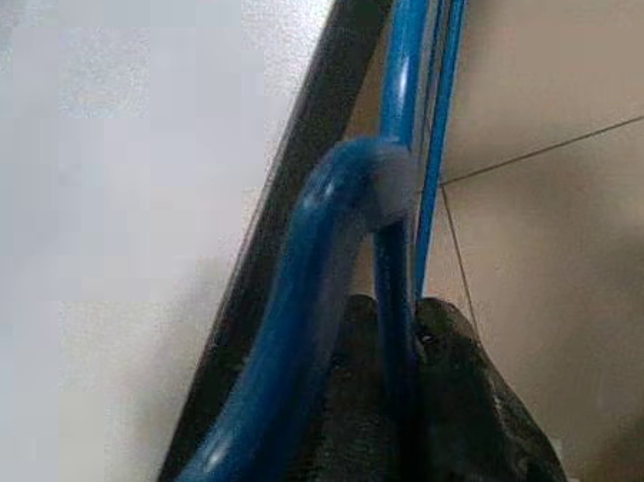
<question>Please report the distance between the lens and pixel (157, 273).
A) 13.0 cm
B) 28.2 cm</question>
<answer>A) 13.0 cm</answer>
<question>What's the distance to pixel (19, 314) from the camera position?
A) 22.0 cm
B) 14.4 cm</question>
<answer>B) 14.4 cm</answer>
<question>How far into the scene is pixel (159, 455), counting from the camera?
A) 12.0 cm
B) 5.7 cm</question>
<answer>A) 12.0 cm</answer>
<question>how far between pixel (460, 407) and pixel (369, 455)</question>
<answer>1.2 cm</answer>
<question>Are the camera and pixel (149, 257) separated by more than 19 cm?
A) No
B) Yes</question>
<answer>A) No</answer>
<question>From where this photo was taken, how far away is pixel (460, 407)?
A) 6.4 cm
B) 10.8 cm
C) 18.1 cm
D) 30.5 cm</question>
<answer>A) 6.4 cm</answer>
